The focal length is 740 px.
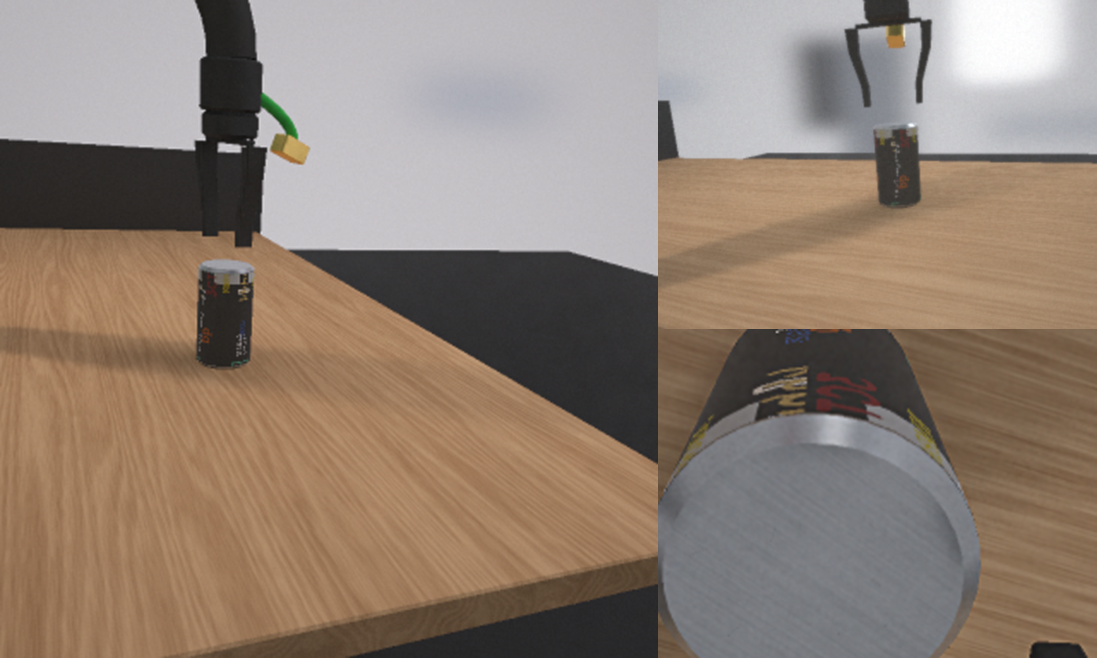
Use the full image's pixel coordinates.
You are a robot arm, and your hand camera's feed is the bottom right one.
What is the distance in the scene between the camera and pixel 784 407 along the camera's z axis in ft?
0.451

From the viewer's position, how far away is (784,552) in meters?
0.140

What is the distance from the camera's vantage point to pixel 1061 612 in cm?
29.8

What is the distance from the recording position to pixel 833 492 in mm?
135

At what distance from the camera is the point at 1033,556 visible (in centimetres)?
28.7

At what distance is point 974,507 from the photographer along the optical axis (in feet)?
0.906

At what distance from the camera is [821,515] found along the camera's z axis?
137 mm

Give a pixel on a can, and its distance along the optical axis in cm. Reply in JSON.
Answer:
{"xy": [813, 517], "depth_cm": 13.7}
